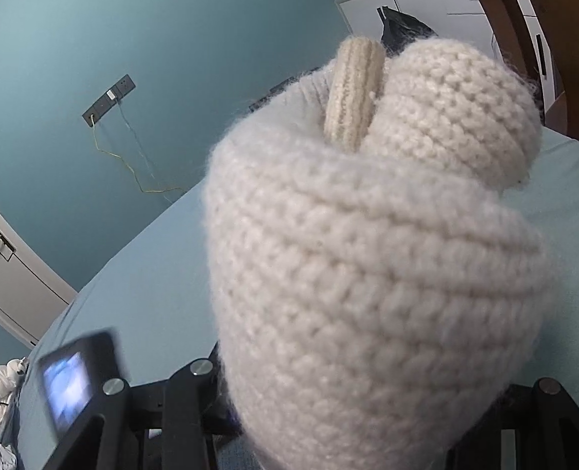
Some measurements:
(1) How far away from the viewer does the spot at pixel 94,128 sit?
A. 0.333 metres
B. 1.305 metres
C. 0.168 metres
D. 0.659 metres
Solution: B. 1.305 metres
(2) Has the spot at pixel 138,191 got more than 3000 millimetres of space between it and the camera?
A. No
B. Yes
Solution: A. No
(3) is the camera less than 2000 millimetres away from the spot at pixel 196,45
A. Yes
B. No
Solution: A. Yes
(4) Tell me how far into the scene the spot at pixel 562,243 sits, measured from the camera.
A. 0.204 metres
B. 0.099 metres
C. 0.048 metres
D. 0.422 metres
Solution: A. 0.204 metres
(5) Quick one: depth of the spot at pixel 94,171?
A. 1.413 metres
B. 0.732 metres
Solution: A. 1.413 metres
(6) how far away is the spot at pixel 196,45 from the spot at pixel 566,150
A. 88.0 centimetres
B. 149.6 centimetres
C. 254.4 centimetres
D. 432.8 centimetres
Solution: B. 149.6 centimetres
